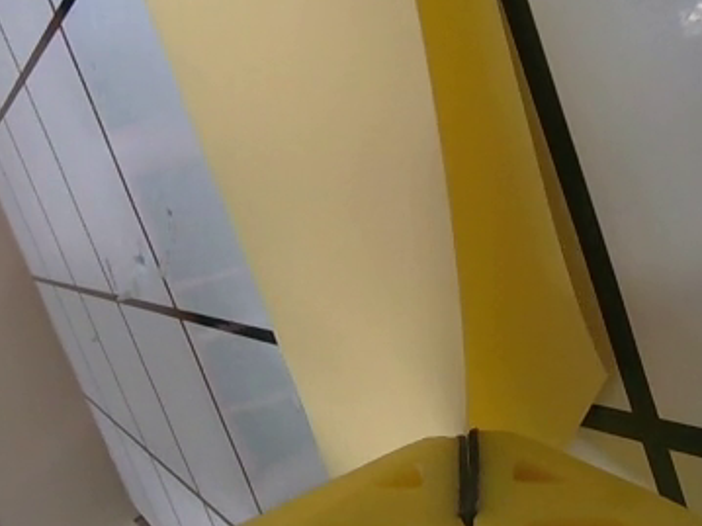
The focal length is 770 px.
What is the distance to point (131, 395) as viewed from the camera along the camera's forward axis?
427 millimetres

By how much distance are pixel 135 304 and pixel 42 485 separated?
16.38 inches

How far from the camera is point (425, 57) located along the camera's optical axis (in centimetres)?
8.5

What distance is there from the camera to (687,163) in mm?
68

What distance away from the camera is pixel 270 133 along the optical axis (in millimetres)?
128

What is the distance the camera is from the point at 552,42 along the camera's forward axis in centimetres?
7.5

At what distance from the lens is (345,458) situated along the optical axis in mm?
158

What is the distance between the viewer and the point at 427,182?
95mm

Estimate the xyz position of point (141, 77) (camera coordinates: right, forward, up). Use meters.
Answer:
(-0.052, 0.198, 0.047)

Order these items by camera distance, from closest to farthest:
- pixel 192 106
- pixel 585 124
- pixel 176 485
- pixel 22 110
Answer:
pixel 585 124 → pixel 192 106 → pixel 22 110 → pixel 176 485

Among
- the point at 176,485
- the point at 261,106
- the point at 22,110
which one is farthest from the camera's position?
the point at 176,485

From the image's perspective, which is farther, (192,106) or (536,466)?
(192,106)

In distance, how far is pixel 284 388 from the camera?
0.655ft

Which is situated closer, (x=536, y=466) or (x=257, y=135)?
(x=536, y=466)

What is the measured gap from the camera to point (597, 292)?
0.086m

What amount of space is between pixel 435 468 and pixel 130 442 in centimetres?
46.7

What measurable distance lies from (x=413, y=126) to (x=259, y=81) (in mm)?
40

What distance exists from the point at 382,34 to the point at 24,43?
25.5 cm

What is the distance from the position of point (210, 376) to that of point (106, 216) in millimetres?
82

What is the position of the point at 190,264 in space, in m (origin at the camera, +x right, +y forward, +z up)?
(-0.045, 0.228, 0.000)

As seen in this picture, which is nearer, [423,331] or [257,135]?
[423,331]

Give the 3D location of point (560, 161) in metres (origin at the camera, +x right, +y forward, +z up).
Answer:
(0.023, 0.082, 0.011)

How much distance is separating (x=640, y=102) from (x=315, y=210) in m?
0.065
